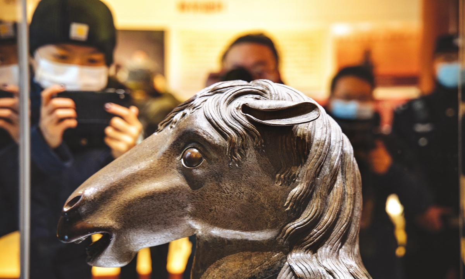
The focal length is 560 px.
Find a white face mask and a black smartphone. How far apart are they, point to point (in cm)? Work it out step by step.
White face mask: pixel (70, 76), depth ~ 110.5 cm
Black smartphone: pixel (92, 116), depth ~ 110.2 cm
Gap in the image plane ~ 9.2 cm
Depth gap = 110.5 - 110.2 = 0.3 cm
Total distance = sqrt(gap in the image plane**2 + depth gap**2) = sqrt(9.2**2 + 0.3**2) = 9.2 cm
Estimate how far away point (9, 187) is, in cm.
117.8
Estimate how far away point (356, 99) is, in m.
1.208
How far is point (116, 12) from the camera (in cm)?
115.3
